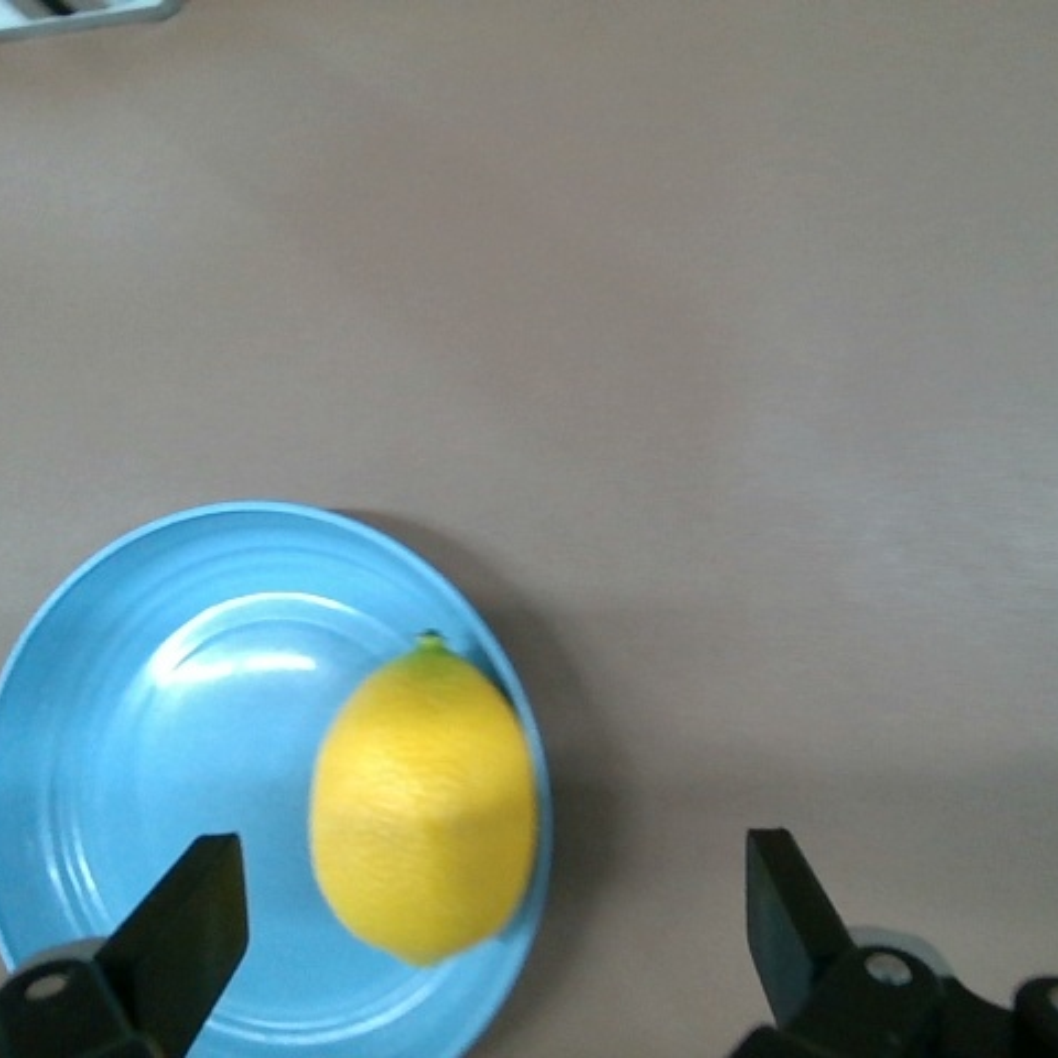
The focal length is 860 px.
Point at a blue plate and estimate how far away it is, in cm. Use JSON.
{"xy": [168, 695], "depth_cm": 29.1}
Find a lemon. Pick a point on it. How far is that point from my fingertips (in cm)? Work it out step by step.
Where the fingertips would meet: at (498, 843), depth ≈ 16.4 cm
Lemon: at (424, 803), depth ≈ 22.7 cm
Forward = object depth − fingertip depth = 22.7 − 16.4 = 6.3 cm
Right of the fingertips ≈ -2.4 cm
Down from the fingertips ≈ 1.2 cm
Distance = √(forward² + right² + down²) = √(6.3² + (-2.4)² + 1.2²) = 6.8 cm
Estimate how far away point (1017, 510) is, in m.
0.26
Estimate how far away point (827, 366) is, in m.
0.27
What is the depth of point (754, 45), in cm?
27.7
